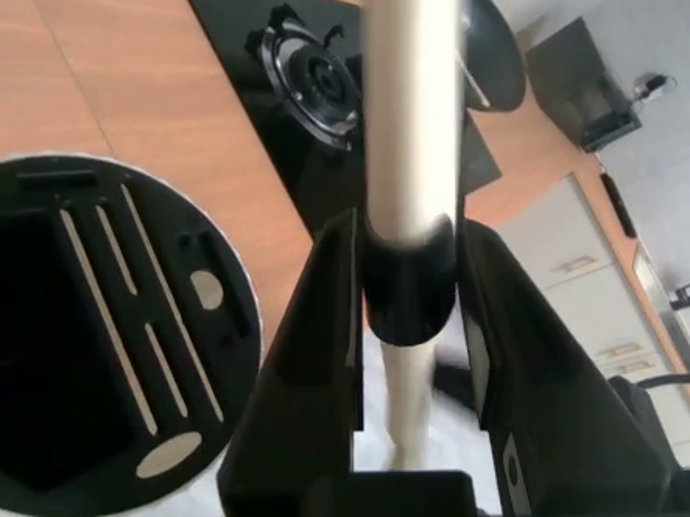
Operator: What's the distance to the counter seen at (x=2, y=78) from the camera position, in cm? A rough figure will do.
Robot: approximately 41 cm
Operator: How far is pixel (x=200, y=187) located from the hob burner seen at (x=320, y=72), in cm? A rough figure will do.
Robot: approximately 30 cm
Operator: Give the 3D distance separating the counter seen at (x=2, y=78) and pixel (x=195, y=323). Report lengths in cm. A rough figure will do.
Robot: approximately 33 cm
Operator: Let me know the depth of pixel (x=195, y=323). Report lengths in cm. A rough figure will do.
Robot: approximately 22 cm
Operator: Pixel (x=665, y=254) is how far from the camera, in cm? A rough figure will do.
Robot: approximately 194 cm
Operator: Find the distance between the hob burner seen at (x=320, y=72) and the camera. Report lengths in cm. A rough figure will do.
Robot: approximately 71 cm
